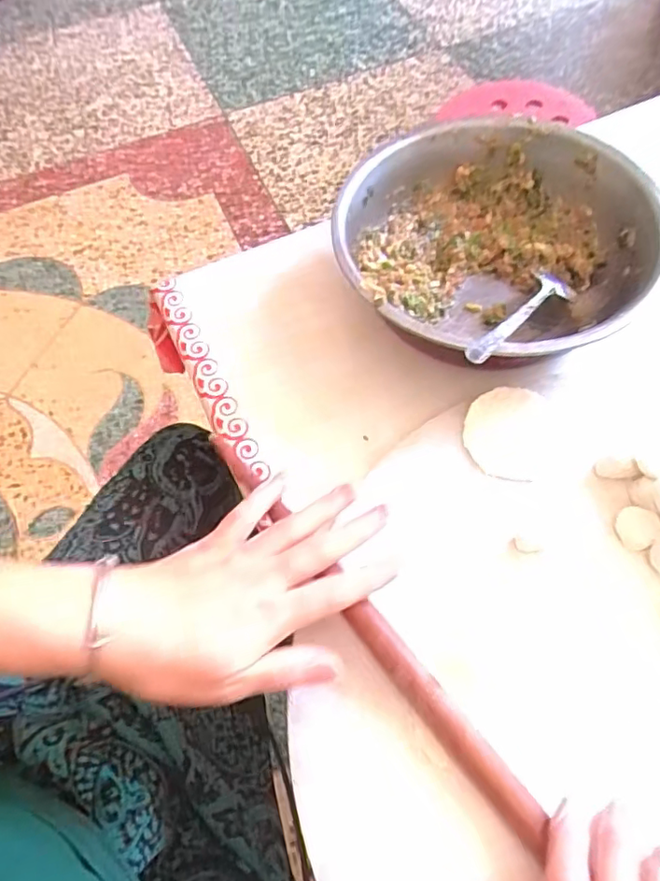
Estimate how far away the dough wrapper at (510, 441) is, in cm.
40.6
